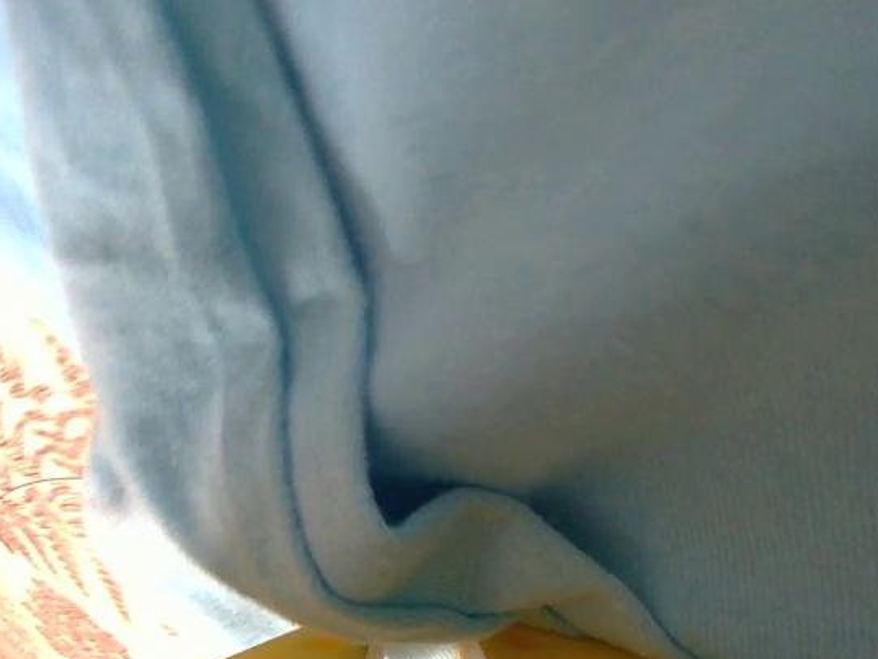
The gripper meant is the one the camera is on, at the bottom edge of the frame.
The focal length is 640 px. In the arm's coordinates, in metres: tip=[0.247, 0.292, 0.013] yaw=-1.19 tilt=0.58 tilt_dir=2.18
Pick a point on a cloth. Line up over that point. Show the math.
Cloth: pixel (490, 314)
Going straight down, the gripper lands at: (439, 619)
Gap right in the image ~ 0.007 m
Gap up in the image ~ 0.052 m
Image right, in the arm's axes = (cos(yaw), sin(yaw)) = (cos(-1.19), sin(-1.19)) = (0.372, -0.928)
Image up, in the arm's axes = (-sin(yaw), cos(yaw)) = (0.928, 0.372)
Move = gap right * image right + gap up * image up = 0.007 * (0.372, -0.928) + 0.052 * (0.928, 0.372) = (0.051, 0.013) m
Target = tip + move = (0.247, 0.292) + (0.051, 0.013) = (0.298, 0.305) m
Length of the move = sqrt(0.051**2 + 0.013**2) = 0.053 m
Lined up to begin with (within 0.02 m)? 0.053 >= 0.02, so no
